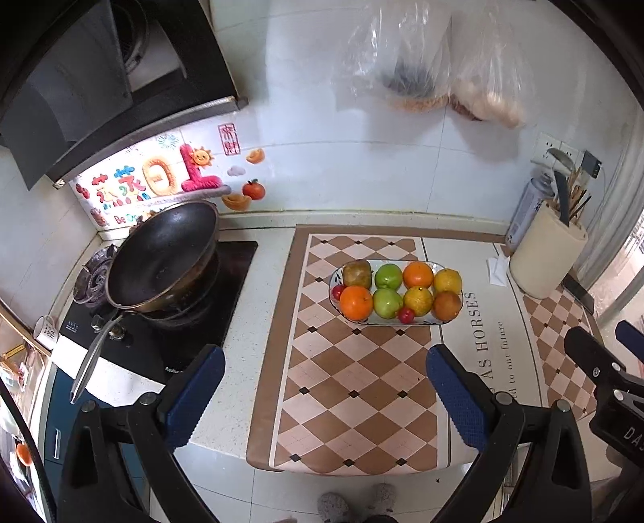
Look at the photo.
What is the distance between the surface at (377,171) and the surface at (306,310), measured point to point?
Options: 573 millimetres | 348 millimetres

348 millimetres

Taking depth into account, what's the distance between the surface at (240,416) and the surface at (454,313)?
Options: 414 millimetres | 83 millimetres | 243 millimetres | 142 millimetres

414 millimetres

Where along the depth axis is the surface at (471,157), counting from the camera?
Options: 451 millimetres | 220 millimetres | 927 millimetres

451 millimetres

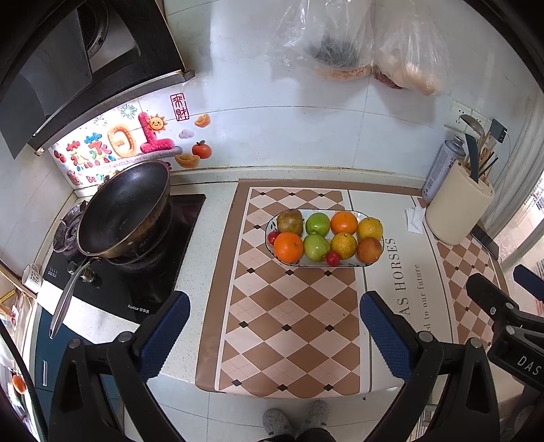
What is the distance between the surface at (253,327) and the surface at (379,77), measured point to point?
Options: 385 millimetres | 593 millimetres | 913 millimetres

593 millimetres

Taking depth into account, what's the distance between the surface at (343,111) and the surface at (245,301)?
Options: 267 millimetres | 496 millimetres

496 millimetres

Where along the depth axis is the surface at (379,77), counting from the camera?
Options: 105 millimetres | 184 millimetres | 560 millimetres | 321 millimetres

321 millimetres

